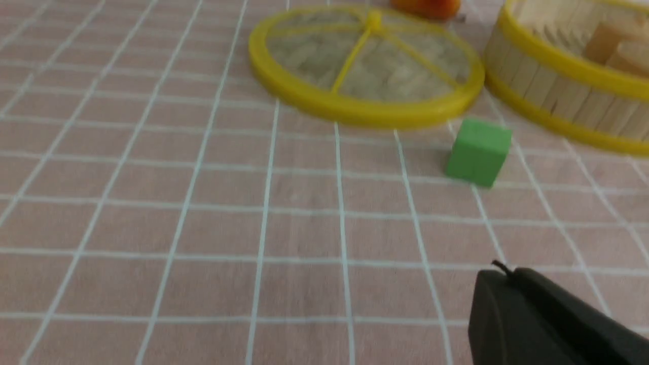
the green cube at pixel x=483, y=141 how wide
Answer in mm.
about 35 mm
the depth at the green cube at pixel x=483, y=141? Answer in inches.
about 12.2 in
